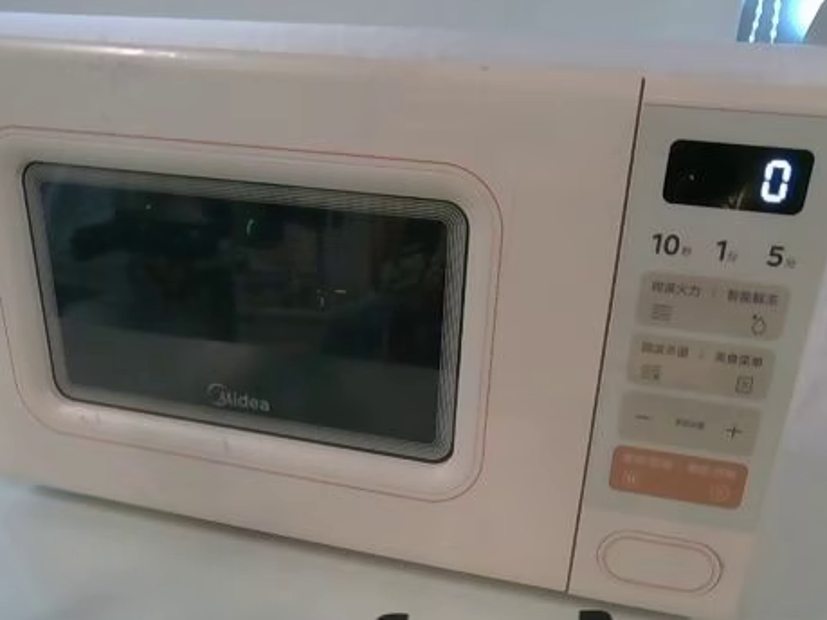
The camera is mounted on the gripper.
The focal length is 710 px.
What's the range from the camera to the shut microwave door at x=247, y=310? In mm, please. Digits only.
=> 351
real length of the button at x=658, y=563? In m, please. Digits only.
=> 0.058
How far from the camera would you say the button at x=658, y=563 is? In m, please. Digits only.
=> 0.337
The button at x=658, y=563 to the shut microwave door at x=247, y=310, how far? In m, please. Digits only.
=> 0.234
